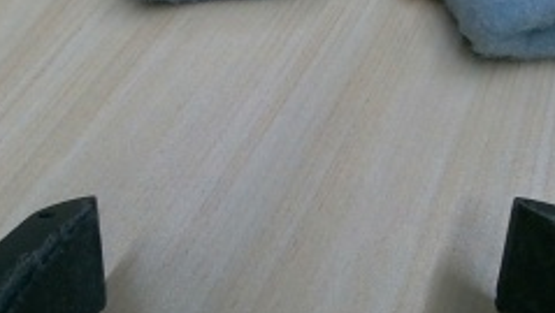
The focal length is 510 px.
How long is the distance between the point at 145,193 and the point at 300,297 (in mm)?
42

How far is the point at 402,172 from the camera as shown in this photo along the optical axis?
0.120 meters

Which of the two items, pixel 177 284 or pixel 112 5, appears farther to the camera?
pixel 112 5

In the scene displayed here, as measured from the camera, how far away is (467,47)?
0.141 metres

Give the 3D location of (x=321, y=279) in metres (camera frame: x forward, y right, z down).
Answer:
(0.105, 0.009, 0.026)

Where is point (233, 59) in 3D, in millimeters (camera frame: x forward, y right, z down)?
(136, -12, -26)

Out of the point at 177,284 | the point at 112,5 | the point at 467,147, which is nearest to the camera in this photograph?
the point at 177,284

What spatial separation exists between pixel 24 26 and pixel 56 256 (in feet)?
0.311

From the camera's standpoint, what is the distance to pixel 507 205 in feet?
0.382

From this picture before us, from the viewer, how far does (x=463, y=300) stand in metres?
0.104

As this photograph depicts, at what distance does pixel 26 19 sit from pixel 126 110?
0.045 meters

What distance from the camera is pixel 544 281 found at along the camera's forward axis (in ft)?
0.264

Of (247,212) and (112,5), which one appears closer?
(247,212)

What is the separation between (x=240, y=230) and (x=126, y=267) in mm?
26

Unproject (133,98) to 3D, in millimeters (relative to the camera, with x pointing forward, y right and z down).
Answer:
(128, -37, -15)

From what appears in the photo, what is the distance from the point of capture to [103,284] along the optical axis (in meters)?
0.095

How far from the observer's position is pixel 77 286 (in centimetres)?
7.6

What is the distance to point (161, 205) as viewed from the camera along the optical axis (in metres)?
0.113

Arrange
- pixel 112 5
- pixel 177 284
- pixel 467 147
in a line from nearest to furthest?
1. pixel 177 284
2. pixel 467 147
3. pixel 112 5

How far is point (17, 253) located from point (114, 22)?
9.2cm

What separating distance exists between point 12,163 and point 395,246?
0.091m

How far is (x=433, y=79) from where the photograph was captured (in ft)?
0.443

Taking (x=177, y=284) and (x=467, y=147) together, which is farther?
(x=467, y=147)
